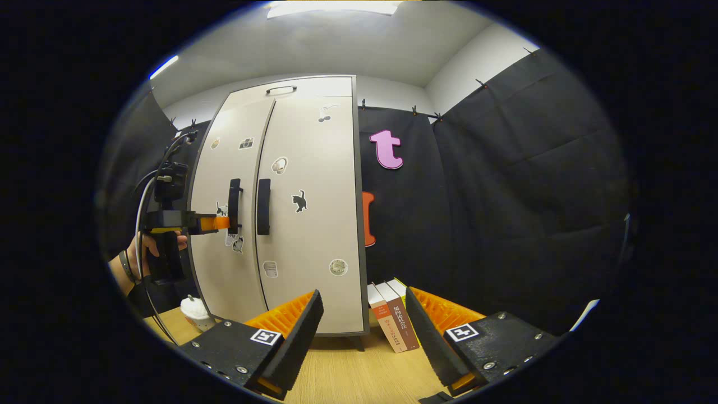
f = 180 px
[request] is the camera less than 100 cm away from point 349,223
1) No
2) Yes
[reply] 2) Yes
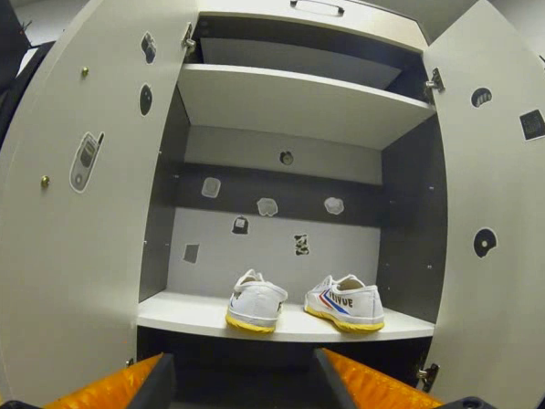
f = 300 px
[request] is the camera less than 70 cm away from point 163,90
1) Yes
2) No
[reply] 1) Yes
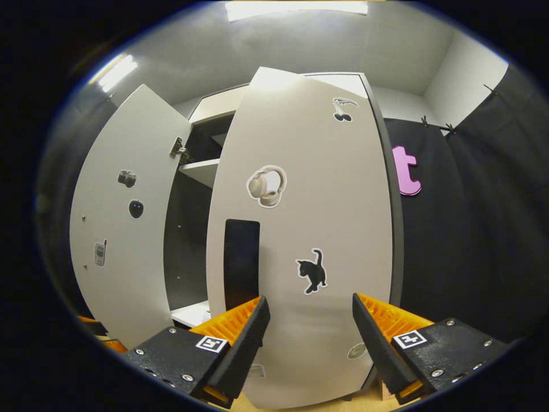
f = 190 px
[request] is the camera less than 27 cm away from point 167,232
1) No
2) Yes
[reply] 1) No
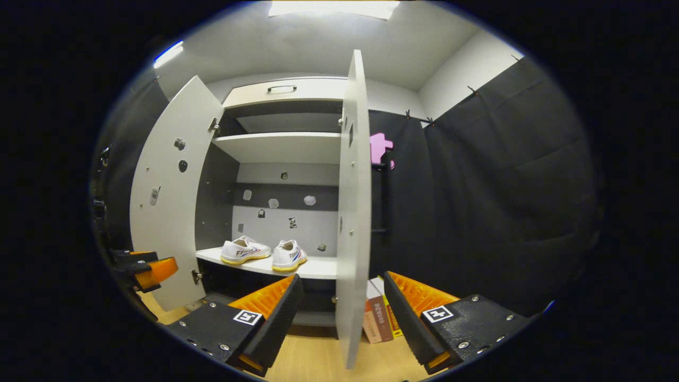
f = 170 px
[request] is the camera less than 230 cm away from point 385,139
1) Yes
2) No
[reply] 1) Yes
